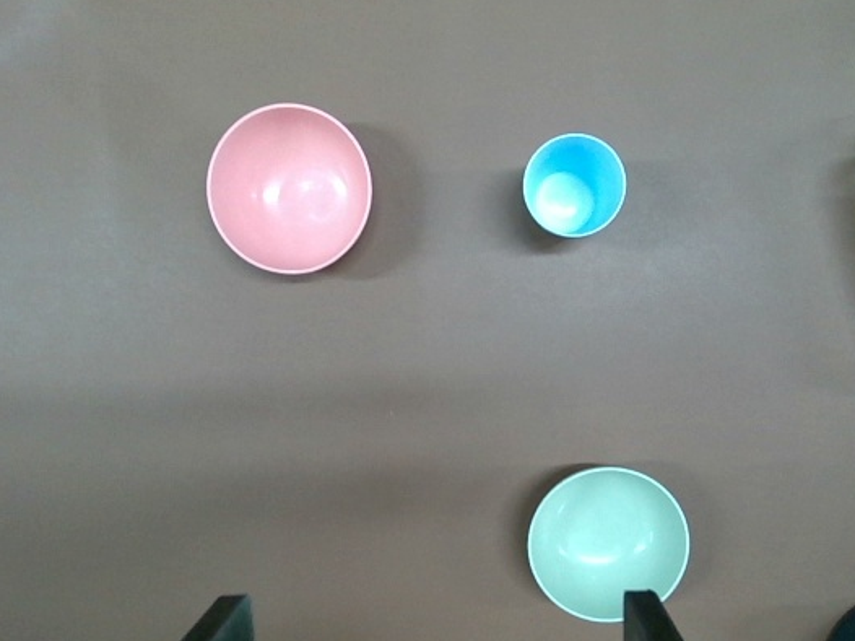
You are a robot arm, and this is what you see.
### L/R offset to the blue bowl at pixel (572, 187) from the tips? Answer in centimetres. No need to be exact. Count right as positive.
+9

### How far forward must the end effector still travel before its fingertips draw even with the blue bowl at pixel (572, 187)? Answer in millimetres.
400

